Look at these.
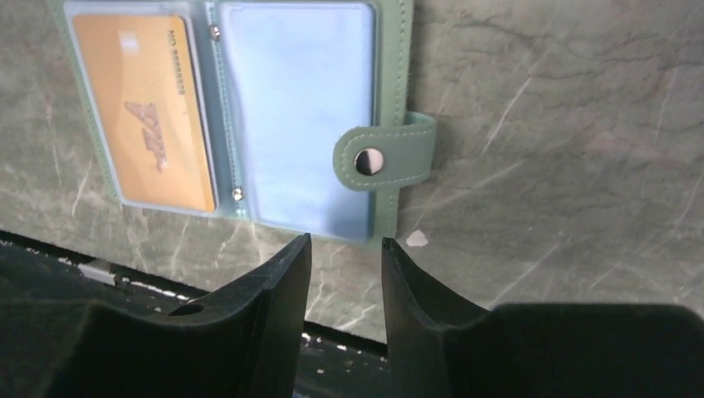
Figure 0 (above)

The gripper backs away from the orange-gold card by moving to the right.
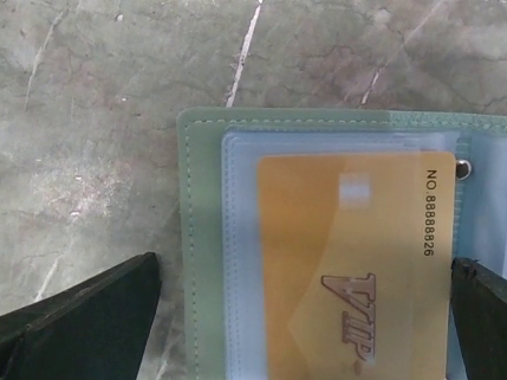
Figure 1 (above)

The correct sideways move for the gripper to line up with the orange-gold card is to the right.
